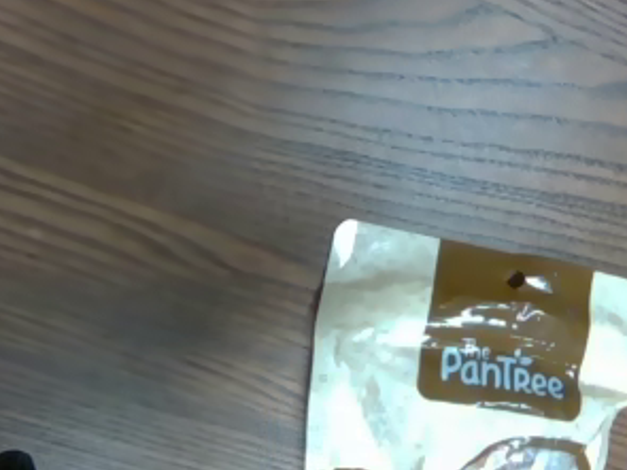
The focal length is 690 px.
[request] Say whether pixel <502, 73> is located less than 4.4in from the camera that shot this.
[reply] No.
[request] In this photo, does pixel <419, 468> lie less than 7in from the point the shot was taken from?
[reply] No.
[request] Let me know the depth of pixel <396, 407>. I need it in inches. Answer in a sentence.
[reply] Pixel <396, 407> has a depth from the camera of 10.8in.
